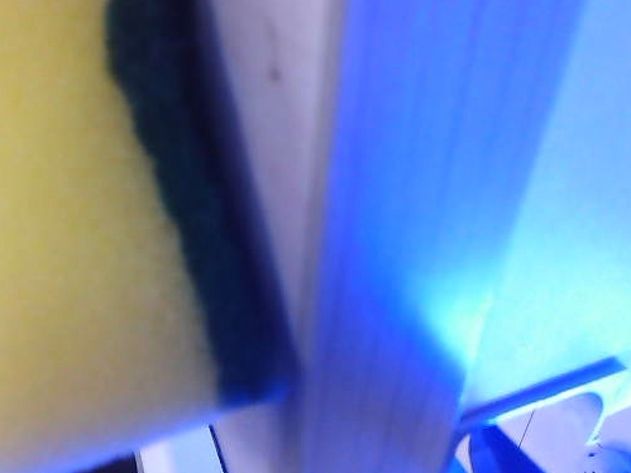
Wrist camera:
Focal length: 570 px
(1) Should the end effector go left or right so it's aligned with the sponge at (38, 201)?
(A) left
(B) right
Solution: (A)
